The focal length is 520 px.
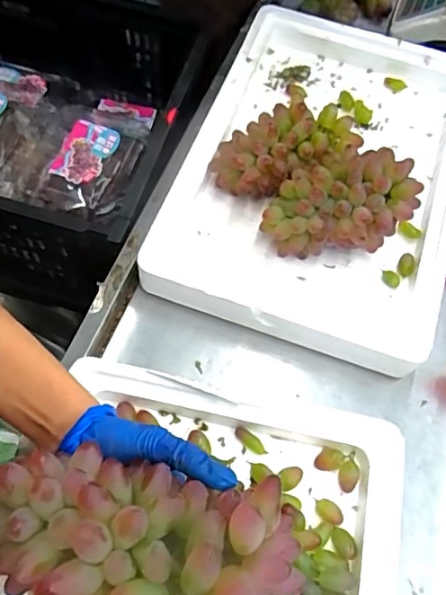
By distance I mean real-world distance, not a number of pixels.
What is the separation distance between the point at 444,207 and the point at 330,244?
0.165 m

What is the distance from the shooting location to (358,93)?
70.8cm

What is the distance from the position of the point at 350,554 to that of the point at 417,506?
0.305 ft

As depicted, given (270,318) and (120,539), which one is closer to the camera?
(120,539)

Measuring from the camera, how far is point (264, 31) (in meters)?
0.692

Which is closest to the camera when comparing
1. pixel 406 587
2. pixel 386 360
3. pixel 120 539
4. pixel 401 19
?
pixel 120 539

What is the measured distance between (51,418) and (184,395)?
6.13 inches

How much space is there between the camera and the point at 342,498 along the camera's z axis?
17.44 inches

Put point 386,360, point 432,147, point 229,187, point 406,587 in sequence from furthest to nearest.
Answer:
point 432,147, point 229,187, point 386,360, point 406,587

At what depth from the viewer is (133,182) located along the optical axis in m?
0.614

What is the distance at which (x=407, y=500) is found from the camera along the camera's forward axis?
1.526 ft

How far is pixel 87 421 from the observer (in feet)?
0.962

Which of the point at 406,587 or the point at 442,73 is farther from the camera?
the point at 442,73

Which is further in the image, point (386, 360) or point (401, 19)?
point (401, 19)

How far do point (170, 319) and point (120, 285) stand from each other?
6.2 cm

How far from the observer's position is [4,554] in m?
0.243

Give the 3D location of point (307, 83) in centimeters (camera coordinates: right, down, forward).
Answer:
(10.6, -26.5, 68.7)

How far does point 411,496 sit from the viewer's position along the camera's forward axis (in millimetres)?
467

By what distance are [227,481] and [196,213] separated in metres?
0.357

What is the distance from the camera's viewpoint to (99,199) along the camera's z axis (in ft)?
1.989

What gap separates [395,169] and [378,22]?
0.443 metres

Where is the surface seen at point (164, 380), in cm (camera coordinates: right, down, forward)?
(-5.1, 7.4, 43.9)

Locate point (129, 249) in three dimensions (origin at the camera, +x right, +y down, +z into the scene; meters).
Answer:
(-0.095, -0.045, 0.528)
